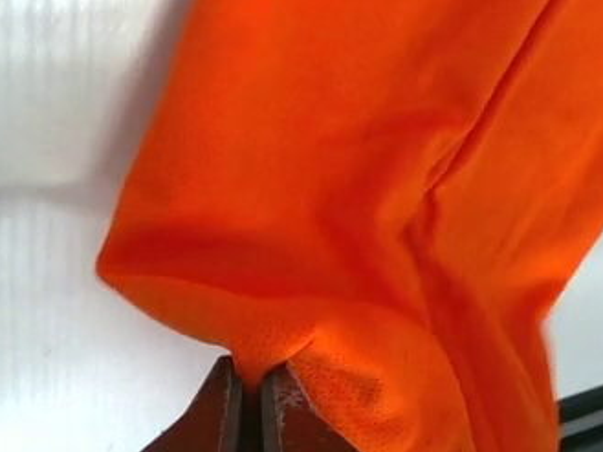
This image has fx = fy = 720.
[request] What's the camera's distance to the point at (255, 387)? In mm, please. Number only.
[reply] 121
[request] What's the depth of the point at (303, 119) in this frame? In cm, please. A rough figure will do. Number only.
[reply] 20
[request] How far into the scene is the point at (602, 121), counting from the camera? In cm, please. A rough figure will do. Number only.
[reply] 27
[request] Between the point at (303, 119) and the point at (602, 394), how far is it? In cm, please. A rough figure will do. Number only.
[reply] 26
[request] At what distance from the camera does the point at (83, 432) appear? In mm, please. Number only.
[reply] 211
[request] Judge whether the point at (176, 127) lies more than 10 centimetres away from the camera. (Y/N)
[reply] Y
